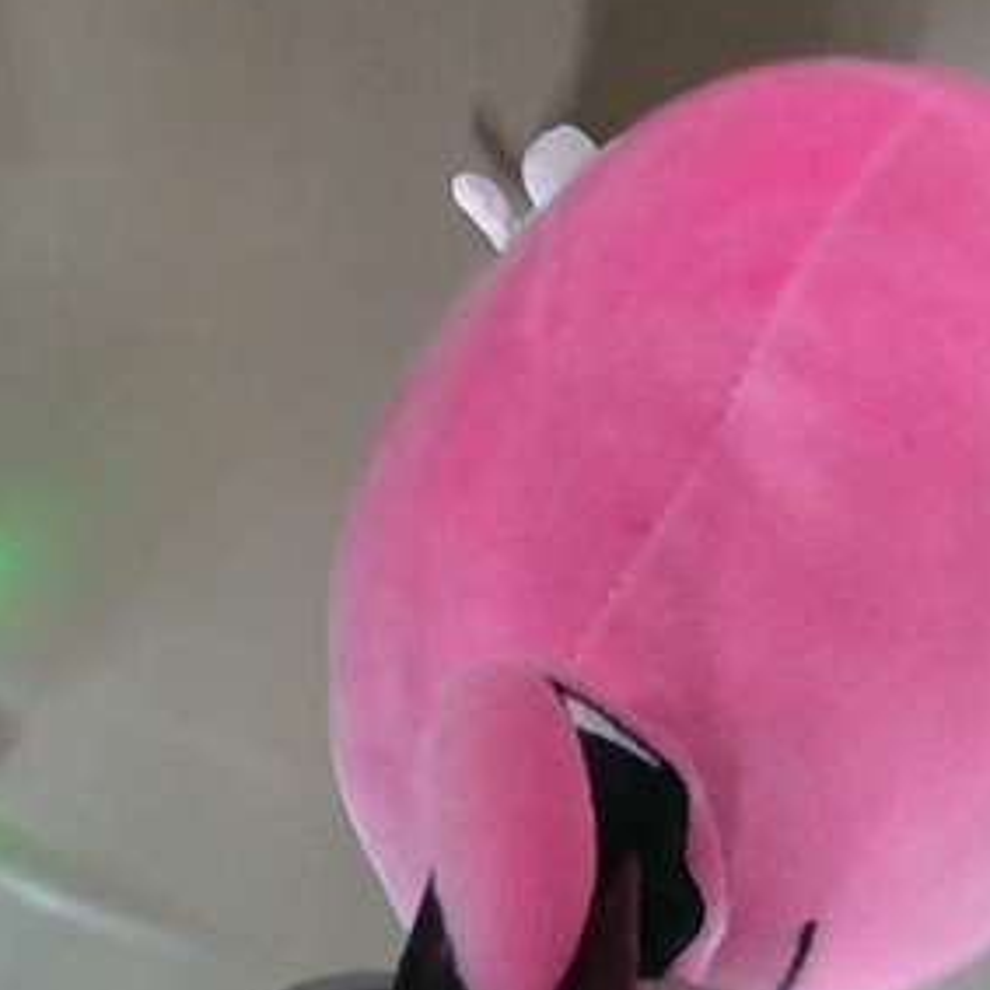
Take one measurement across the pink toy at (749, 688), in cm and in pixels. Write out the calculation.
Real size ≈ 13.2 cm
Endpoints: (456, 309), (960, 962)
Apparent size = √((960 − 456)² + (962 − 309)²) = 825 px
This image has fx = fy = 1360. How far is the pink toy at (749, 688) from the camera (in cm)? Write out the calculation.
Depth = focal length × real size ÷ apparent size = 1360 × 13.2 ÷ 825 = 21.8 cm
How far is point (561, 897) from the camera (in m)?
0.143
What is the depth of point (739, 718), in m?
0.182
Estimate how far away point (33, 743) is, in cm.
88.3
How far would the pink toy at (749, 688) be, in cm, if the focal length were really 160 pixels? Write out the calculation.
Depth = focal length × real size ÷ apparent size = 160 × 13.2 ÷ 825 = 2.6 cm
